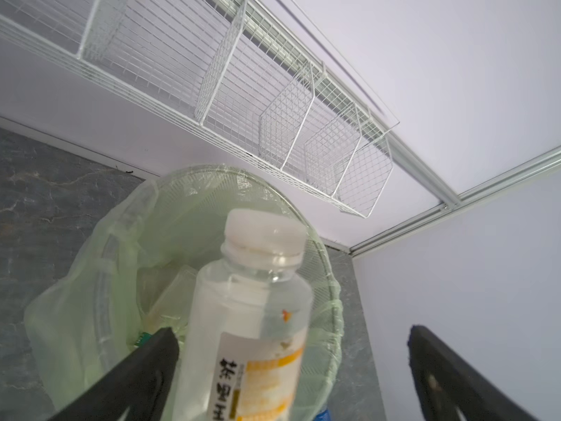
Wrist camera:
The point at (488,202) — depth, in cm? 65.2 cm
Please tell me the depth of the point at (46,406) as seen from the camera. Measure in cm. 31.2 cm
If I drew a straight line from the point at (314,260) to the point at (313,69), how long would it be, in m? 0.282 m
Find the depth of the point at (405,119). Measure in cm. 46.9 cm
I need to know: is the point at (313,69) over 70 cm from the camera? Nope
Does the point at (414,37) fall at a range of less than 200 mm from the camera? Nope
